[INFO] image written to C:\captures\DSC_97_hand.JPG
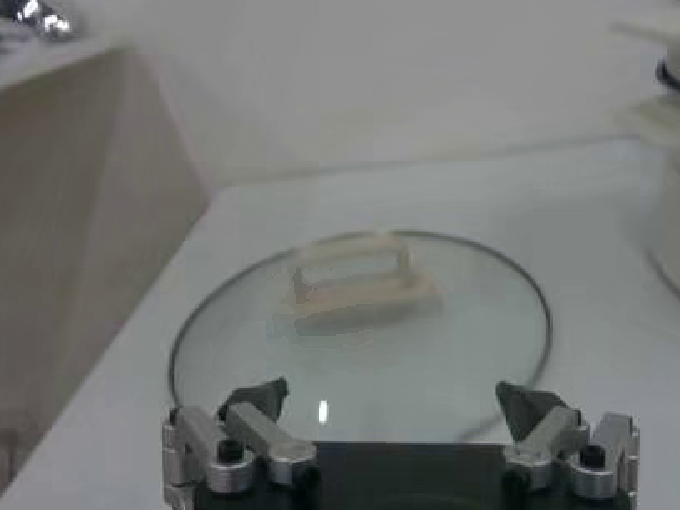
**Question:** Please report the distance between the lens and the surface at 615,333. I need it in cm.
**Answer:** 36.7cm.

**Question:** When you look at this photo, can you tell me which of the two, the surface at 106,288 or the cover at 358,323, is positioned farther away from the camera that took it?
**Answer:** The surface at 106,288.

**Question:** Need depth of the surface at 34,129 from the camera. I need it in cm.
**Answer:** 72.9cm.

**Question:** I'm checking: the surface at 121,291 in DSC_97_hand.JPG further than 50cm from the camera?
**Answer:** Yep.

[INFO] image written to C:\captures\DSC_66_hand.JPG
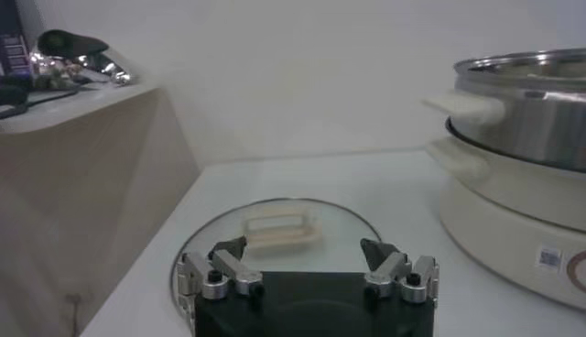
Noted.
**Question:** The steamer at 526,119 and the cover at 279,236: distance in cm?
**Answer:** 29.1cm.

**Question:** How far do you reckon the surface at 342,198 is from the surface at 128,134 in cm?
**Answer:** 52.4cm.

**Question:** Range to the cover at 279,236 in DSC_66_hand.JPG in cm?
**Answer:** 39.2cm.

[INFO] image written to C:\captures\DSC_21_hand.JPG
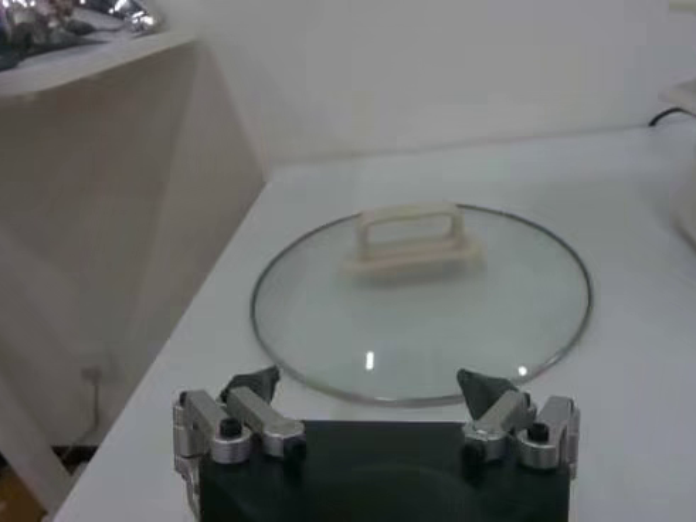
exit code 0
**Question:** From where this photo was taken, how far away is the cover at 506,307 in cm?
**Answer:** 36.4cm.

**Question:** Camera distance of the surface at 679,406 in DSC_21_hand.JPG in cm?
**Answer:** 26.8cm.

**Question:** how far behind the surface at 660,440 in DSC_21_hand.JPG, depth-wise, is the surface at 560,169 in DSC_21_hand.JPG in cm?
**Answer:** 30.4cm.

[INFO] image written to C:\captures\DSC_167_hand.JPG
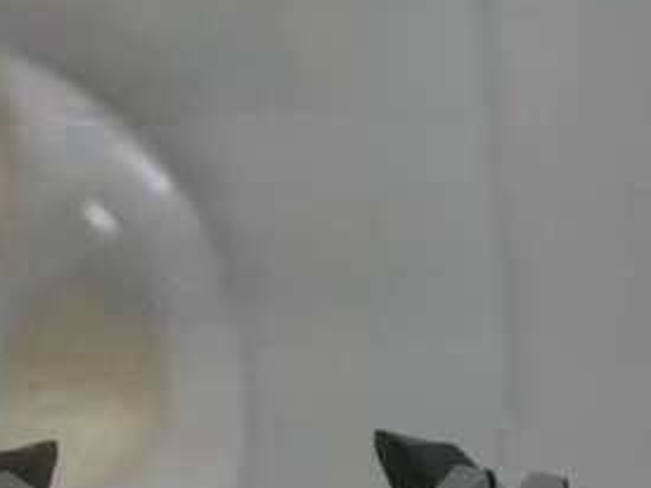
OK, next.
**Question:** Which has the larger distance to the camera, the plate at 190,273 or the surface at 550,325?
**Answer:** The surface at 550,325.

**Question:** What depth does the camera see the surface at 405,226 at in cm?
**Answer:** 47.8cm.

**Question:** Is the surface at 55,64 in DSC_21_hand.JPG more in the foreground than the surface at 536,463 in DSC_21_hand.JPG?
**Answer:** Nope.

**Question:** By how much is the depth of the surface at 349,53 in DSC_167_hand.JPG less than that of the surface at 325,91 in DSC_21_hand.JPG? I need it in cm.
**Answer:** 19.1cm.

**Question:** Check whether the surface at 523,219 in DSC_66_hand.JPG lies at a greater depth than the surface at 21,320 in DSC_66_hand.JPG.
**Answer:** Nope.

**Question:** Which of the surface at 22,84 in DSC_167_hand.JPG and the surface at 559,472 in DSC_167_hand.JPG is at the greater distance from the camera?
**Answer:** The surface at 559,472 in DSC_167_hand.JPG.

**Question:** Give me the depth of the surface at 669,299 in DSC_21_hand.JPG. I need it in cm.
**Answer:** 34.2cm.

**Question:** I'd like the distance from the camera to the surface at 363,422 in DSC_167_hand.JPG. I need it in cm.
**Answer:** 44.8cm.

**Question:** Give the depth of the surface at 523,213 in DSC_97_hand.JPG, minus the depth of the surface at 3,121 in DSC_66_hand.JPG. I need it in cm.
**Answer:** 18.4cm.

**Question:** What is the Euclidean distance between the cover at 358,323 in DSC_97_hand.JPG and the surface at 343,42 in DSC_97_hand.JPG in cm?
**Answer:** 37.1cm.

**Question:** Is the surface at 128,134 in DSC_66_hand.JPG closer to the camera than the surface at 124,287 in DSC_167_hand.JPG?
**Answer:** Nope.

